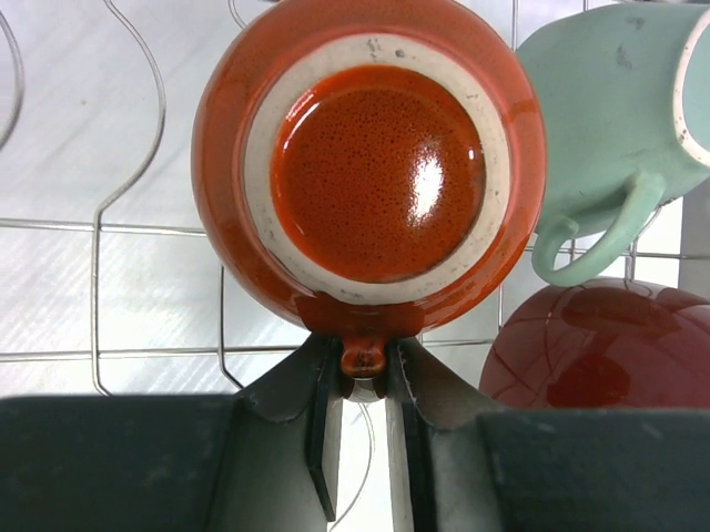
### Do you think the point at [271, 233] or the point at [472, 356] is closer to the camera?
point at [271, 233]

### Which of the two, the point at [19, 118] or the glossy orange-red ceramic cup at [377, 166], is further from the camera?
point at [19, 118]

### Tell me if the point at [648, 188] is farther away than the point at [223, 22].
No.

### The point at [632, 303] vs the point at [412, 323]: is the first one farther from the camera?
Yes.

